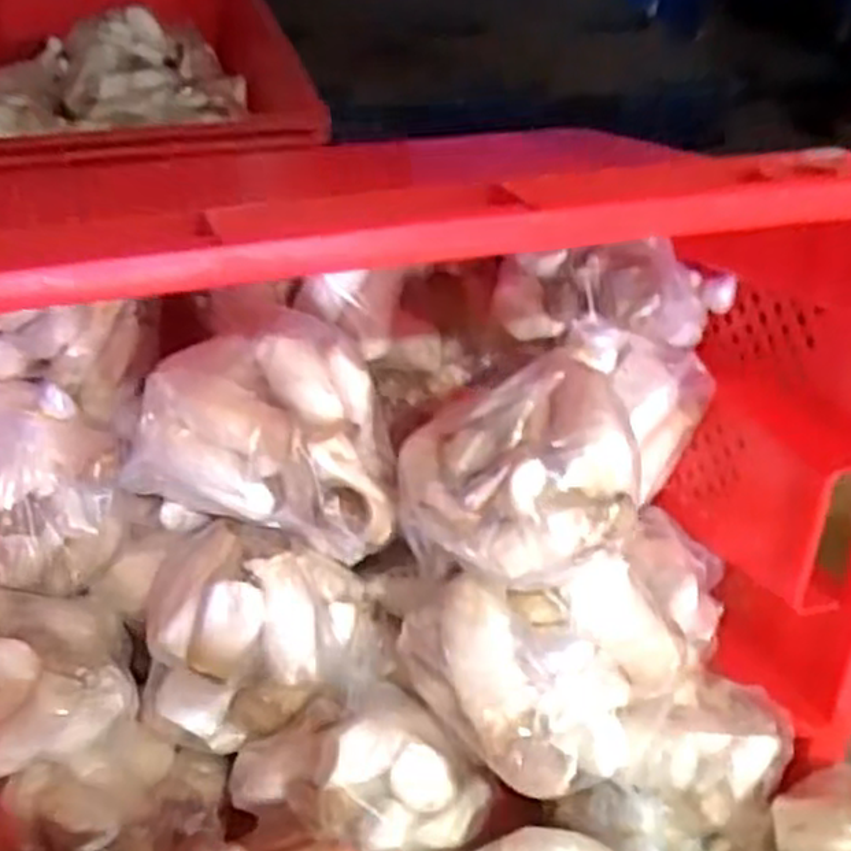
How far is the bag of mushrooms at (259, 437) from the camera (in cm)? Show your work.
Edge pixels: (122, 468), (392, 468)
Physical size ≈ 15.8 cm
Size in pixels = 392 - 122 = 270 px
Focal length ≈ 980 px
Distance from the camera = focal length · physical size / size in pixels = 980 · 15.8 / 270 = 57.3 cm
